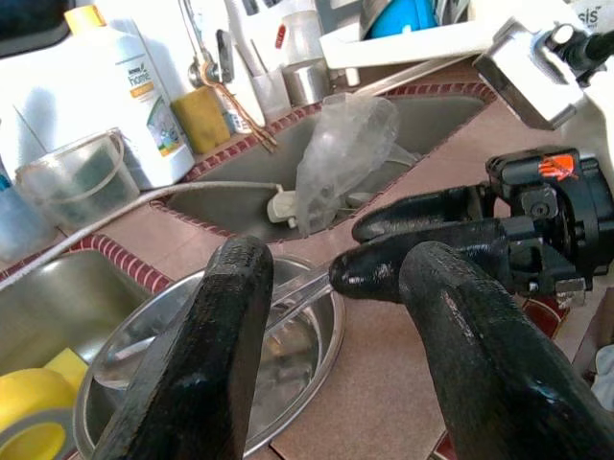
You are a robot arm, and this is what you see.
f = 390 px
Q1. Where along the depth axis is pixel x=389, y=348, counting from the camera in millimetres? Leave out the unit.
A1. 192

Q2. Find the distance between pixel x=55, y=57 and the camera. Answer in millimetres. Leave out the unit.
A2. 485

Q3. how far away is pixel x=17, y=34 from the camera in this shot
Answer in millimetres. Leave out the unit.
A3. 434

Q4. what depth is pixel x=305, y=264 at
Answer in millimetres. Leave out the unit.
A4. 239

